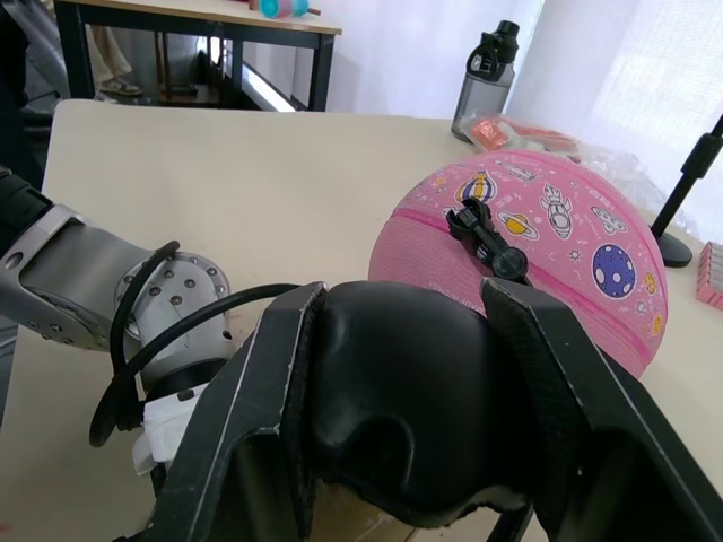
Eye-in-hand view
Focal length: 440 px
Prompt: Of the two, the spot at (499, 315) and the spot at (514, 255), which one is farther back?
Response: The spot at (514, 255).

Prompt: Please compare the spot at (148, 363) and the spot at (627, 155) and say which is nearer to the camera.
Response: The spot at (148, 363).

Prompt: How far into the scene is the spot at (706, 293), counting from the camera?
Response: About 501 mm.

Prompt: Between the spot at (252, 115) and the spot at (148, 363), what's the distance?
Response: About 645 mm.

